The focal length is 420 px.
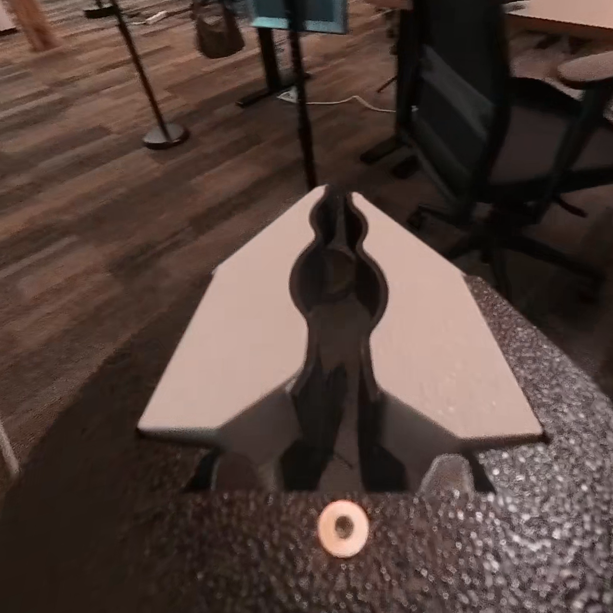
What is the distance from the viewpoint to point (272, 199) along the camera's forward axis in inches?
72.56

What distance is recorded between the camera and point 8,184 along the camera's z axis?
2183mm

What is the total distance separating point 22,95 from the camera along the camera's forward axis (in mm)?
2944

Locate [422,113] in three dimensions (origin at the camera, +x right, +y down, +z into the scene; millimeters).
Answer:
(325, -539, 1071)

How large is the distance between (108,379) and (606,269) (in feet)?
5.433

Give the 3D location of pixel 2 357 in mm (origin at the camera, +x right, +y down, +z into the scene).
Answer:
(-977, 144, 1490)

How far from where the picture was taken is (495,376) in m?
0.073

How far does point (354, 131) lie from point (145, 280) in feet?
4.293

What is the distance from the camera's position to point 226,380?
7.6 centimetres

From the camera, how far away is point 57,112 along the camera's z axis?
8.805 feet

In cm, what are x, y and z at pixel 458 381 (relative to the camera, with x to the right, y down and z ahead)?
(2.6, 1.2, 7.3)

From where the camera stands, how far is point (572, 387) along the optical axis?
71 millimetres

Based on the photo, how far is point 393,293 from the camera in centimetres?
9.0

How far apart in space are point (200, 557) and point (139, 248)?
72.47 inches

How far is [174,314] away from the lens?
3.48 inches
